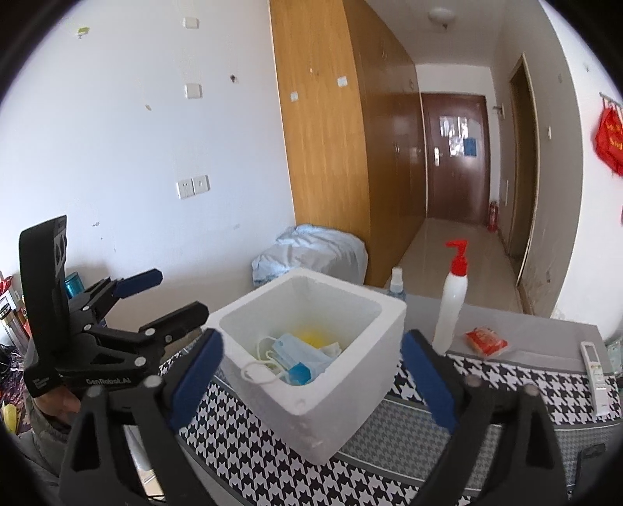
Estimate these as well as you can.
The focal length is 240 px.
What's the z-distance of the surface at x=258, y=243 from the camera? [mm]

1499 millimetres.

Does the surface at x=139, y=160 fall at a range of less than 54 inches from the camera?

Yes.

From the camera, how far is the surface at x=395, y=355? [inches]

10.7 inches.

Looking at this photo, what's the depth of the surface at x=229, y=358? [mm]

206 millimetres.

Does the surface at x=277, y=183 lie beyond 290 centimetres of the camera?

No.

